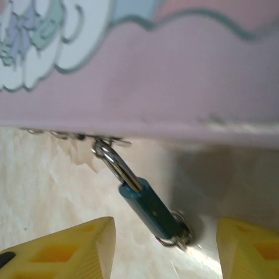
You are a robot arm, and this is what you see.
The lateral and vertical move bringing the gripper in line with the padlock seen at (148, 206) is 0.7 cm left and 1.1 cm up.
